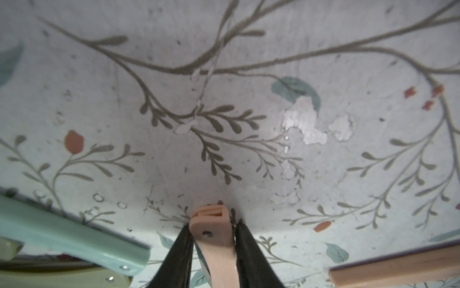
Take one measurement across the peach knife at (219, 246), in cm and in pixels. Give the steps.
Actual span ≈ 1.9 cm
Edge pixels: (199, 249), (234, 244)
Apparent span = √((234 − 199)² + (249 − 244)²) = 35 px
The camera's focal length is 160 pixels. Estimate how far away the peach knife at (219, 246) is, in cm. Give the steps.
Distance = focal length × actual span ÷ apparent span = 160 × 1.9 ÷ 35 = 8.7 cm
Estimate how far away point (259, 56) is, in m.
0.052
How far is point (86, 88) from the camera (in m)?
0.056
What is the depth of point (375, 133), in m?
0.063
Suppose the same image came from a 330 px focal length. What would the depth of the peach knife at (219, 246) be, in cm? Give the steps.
Distance = focal length × actual span ÷ apparent span = 330 × 1.9 ÷ 35 = 17.9 cm
